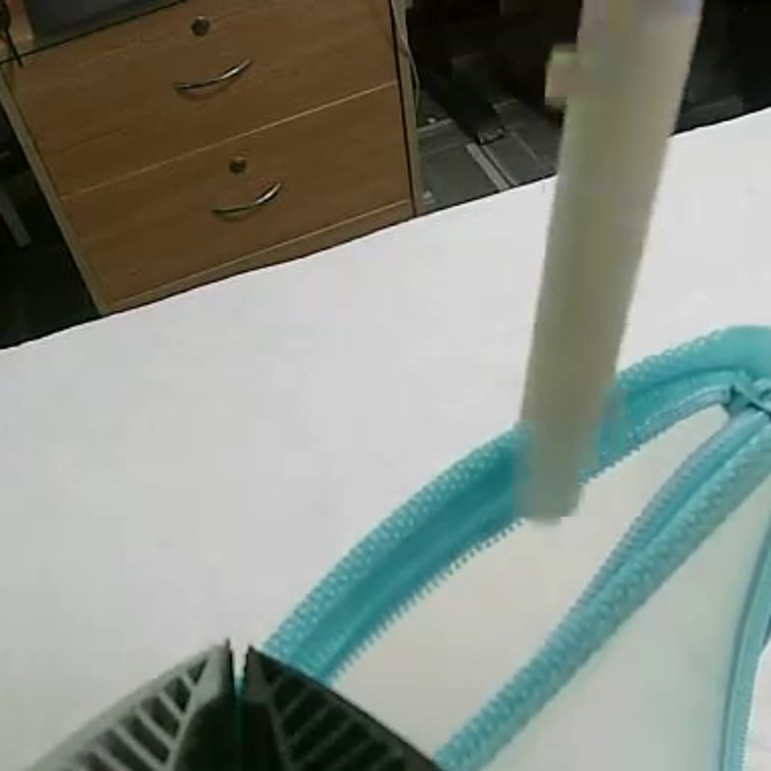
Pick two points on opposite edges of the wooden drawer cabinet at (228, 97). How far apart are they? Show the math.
Physical size ≈ 63.8 cm
Opposite edges: (34, 157), (399, 46)
Size in pixels = sqrt((399 - 34)^2 + (157 - 46)^2) = 382 px
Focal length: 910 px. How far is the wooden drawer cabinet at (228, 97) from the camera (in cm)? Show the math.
Distance from the camera = focal length * physical size / size in pixels = 910 * 63.8 / 382 = 152.0 cm
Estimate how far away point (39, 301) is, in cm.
240.4
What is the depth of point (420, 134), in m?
2.56
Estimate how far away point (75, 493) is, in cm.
54.9
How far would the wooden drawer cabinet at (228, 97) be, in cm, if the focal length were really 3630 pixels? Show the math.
Distance from the camera = focal length * physical size / size in pixels = 3630 * 63.8 / 382 = 606.3 cm
